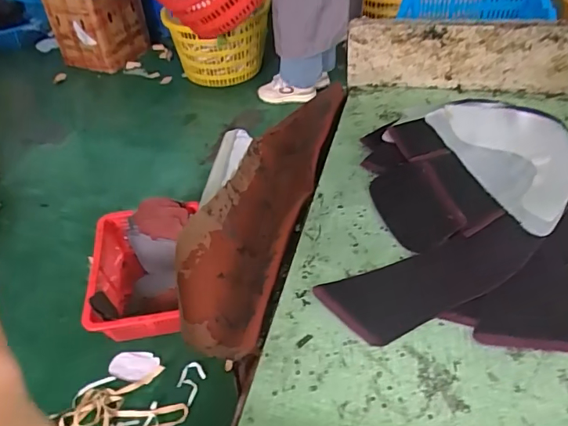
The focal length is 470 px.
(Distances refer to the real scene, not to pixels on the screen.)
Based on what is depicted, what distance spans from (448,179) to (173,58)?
238.1 cm

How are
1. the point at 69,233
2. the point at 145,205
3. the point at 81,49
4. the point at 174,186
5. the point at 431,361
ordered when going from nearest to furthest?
the point at 431,361 → the point at 145,205 → the point at 69,233 → the point at 174,186 → the point at 81,49

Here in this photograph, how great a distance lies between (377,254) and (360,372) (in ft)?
0.319

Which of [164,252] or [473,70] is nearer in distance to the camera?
[473,70]

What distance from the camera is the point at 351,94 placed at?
545mm

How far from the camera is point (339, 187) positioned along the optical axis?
41.4cm

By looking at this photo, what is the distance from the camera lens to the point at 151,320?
1100 millimetres

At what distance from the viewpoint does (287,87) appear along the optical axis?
201.6 centimetres

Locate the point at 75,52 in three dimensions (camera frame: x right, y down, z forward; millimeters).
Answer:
(-1089, -840, 2433)

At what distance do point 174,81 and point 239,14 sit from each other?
2.074ft

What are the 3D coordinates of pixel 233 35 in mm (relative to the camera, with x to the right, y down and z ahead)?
(-218, -755, 2009)

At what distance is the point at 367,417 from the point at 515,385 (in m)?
0.087

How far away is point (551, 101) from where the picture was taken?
50.4 cm

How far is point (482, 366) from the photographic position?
285 mm

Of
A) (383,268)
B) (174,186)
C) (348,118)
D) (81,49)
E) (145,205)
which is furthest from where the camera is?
(81,49)

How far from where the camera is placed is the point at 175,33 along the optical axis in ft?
6.712

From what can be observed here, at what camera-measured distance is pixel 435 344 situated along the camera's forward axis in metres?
0.296

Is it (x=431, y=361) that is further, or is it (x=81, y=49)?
(x=81, y=49)

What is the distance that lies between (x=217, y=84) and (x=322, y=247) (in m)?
1.973

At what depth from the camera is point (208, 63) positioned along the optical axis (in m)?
2.107

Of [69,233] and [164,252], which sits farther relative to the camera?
[69,233]

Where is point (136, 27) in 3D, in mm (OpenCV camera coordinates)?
(-828, -1045, 2631)

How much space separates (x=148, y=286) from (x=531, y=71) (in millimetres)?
1085
